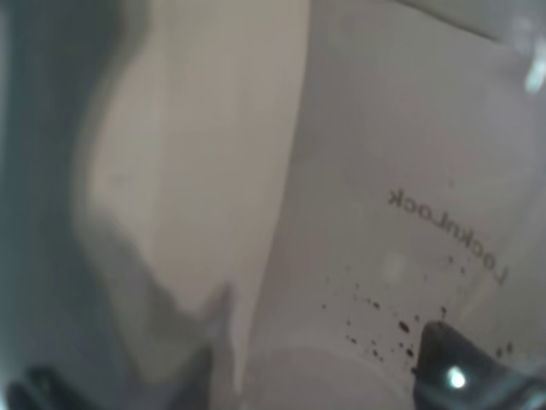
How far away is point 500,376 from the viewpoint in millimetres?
91

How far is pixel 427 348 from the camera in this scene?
108 mm

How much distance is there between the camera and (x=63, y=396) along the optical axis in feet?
0.278

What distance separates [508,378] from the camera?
0.092 meters

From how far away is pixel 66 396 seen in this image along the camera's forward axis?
0.085 meters

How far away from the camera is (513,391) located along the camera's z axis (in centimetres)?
8.6

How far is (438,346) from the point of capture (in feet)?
0.338
